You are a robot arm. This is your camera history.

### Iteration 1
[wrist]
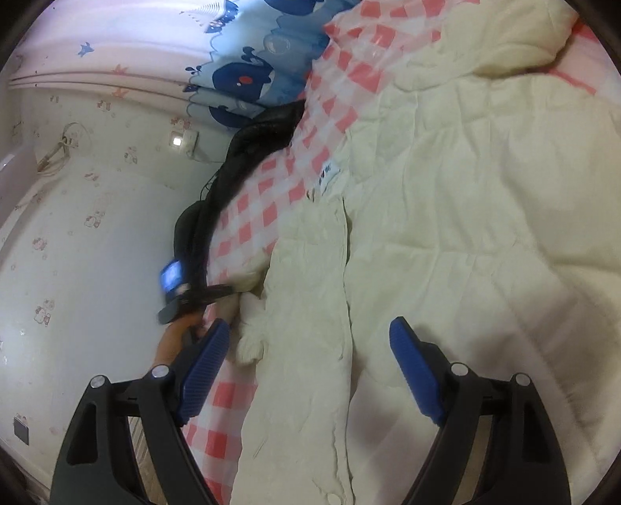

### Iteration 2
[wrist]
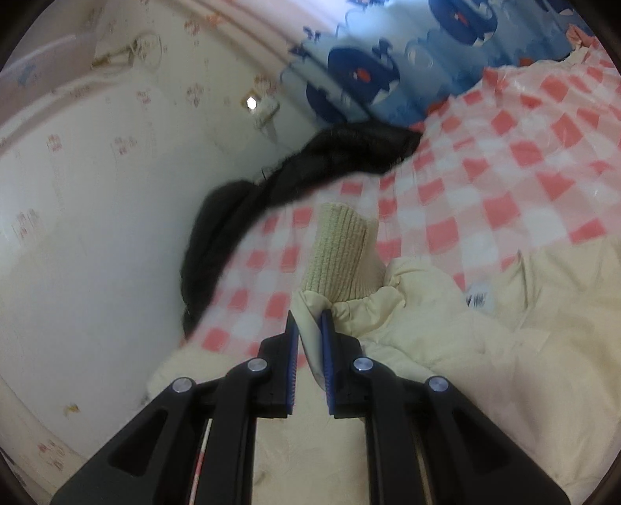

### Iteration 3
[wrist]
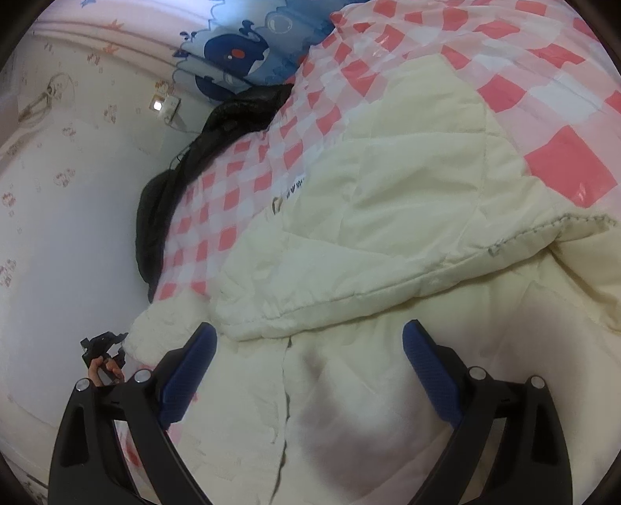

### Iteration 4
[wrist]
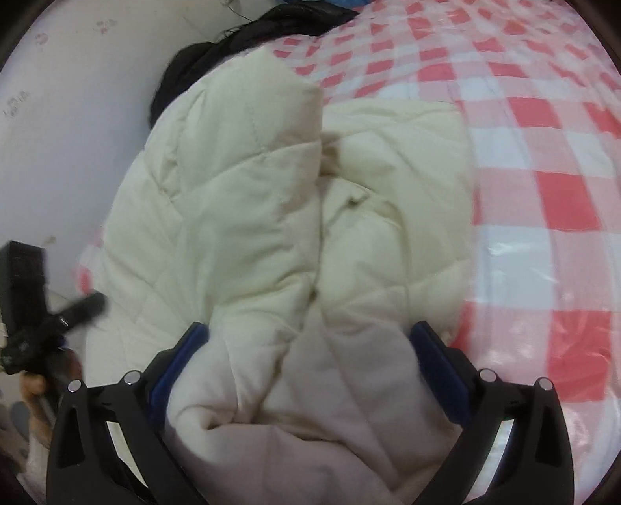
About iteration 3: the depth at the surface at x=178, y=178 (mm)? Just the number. 741
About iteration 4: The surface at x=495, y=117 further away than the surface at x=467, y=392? yep
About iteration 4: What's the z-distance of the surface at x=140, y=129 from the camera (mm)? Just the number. 650
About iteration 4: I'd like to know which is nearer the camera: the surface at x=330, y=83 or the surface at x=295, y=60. surface at x=330, y=83
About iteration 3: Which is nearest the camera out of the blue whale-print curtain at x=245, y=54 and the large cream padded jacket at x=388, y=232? large cream padded jacket
